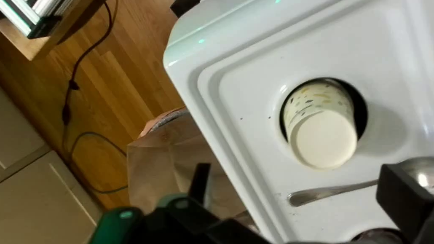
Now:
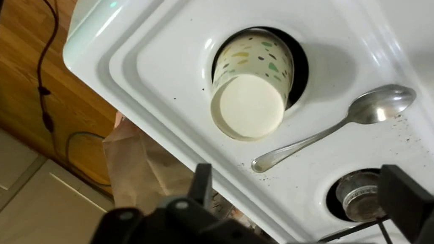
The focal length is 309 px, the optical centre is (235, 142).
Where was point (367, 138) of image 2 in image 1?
hidden
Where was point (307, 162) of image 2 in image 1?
[339, 208]
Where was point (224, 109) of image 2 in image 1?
[300, 136]
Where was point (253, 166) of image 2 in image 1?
[288, 198]
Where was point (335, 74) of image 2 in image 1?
[388, 135]
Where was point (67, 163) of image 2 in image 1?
[68, 159]
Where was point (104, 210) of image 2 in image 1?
[89, 215]
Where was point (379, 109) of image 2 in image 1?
[421, 175]
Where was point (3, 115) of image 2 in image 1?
[25, 97]
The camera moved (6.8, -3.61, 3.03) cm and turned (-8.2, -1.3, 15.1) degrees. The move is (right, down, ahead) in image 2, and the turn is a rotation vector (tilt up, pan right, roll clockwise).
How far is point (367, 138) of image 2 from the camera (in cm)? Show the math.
Match in image 1: hidden, so can't triangulate
Depth: about 36.2 cm
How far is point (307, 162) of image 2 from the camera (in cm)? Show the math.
Match in image 1: (339, 208)
Lens distortion: small
Corrected for the turn = (339, 208) rotated by (8.2, 1.3, -15.1) degrees = (353, 134)
Shift in x = 353 - 307 = 46 px
Pixels from centre = 353 - 235 = 118 px
Depth = (focal length * move right - pixels from centre * move ahead) / shift = (309 * 6.8 - 118 * 3.03) / 46 = (2101.2 - 357.54) / 46 = 1743.66 / 46 = 37.9 cm
